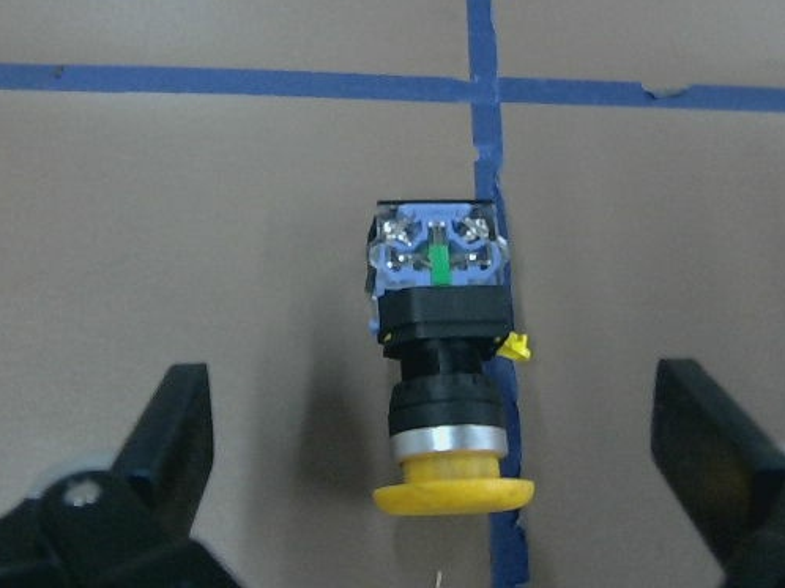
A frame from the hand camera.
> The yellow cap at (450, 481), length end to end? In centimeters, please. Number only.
3.0
